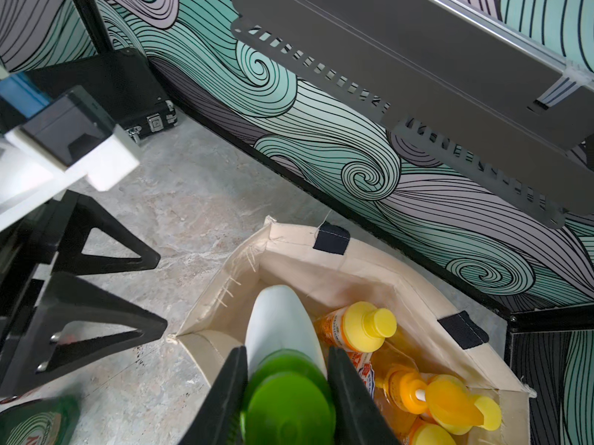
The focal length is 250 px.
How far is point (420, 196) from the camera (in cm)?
50.6
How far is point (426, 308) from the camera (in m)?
0.294
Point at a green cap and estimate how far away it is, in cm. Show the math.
Position in the image: (290, 411)
Opposite edges: (247, 397), (330, 397)
Apparent size = 330 - 247 = 83 px
Real size ≈ 2.2 cm
Depth = focal length * real size / apparent size = 250 * 2.2 / 83 = 6.6 cm
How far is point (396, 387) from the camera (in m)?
0.267
